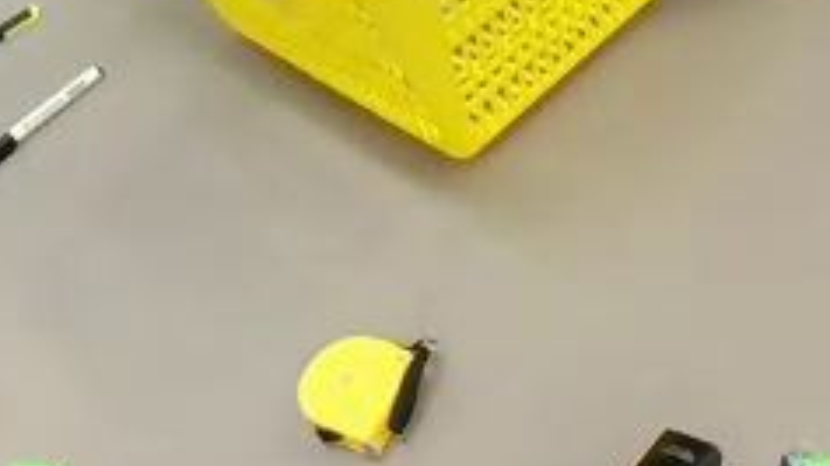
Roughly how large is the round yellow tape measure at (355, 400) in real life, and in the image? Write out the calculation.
Physical span ≈ 6.3 cm
Edge pixels: (340, 447), (377, 337)
Apparent span = √((377 − 340)² + (447 − 337)²) = 116 px
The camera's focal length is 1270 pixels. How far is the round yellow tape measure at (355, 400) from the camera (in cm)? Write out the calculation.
Distance from the camera = focal length × physical span / apparent span = 1270 × 6.3 / 116 = 69.0 cm
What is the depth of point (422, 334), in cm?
69.3
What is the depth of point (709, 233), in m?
0.68
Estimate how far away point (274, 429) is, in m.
0.67
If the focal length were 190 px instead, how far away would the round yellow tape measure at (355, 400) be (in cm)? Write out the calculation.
Distance from the camera = focal length × physical span / apparent span = 190 × 6.3 / 116 = 10.3 cm
